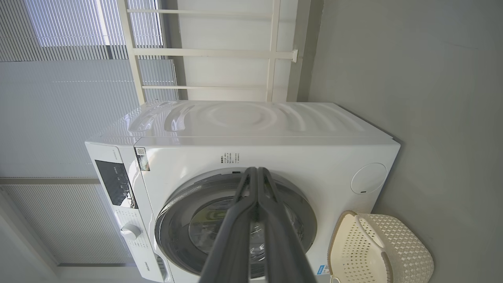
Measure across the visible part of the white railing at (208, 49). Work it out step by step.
Actual span ≈ 80.5 cm
Edges: (127, 52), (276, 48)
Span in the image = √((276 − 127)² + (52 − 48)²) = 149 px
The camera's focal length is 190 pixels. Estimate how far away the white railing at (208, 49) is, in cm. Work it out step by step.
Distance from the camera = focal length × actual span / span in the image = 190 × 80.5 / 149 = 102.7 cm
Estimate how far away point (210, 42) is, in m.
1.09
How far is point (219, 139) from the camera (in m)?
0.48
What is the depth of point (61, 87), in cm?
114.6
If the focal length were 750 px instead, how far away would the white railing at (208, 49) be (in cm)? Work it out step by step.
Distance from the camera = focal length × actual span / span in the image = 750 × 80.5 / 149 = 405.2 cm
